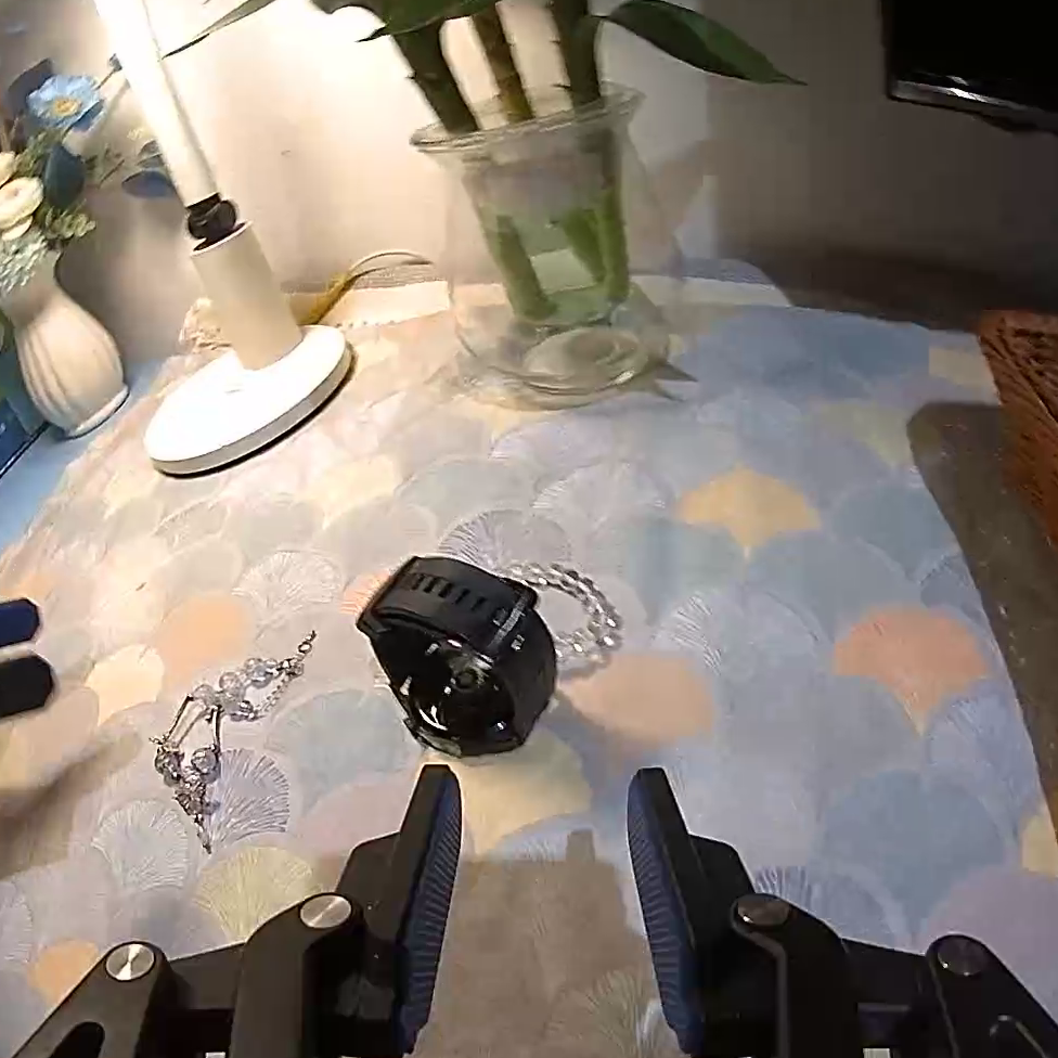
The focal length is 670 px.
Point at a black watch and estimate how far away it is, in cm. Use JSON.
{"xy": [460, 641], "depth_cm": 17.9}
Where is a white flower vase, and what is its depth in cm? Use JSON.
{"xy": [74, 376], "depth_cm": 45.6}
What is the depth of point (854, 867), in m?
0.17
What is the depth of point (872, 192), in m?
0.32
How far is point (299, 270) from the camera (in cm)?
46.7
